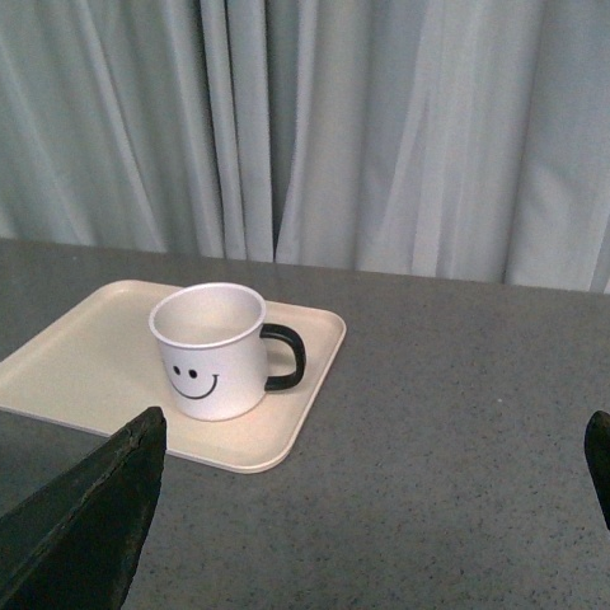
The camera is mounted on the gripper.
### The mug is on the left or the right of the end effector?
Left

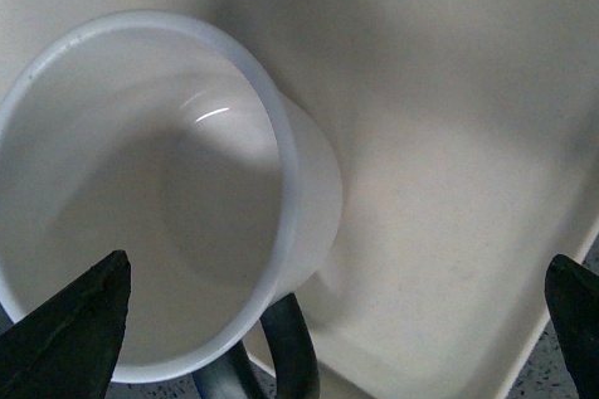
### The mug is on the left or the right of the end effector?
Left

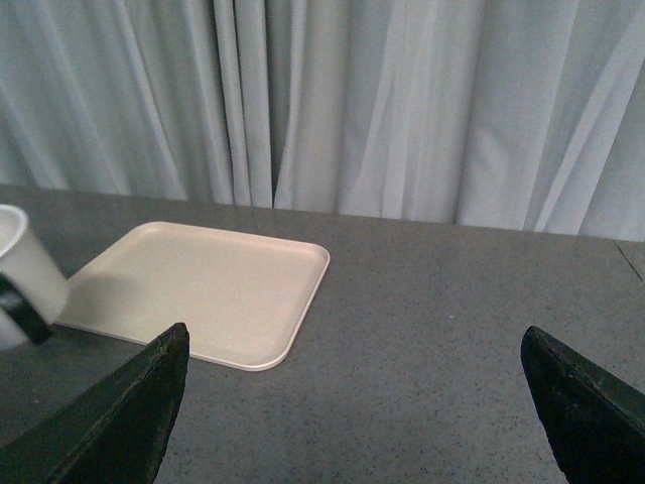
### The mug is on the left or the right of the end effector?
Left

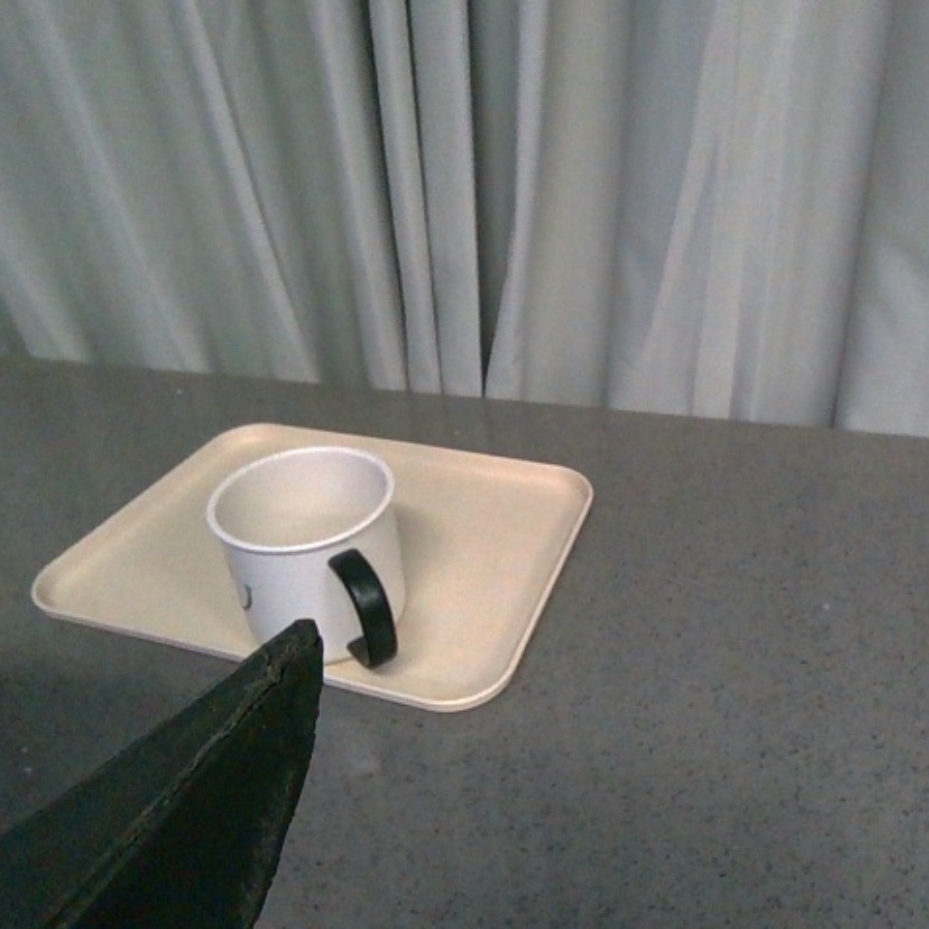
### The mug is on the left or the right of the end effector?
Left

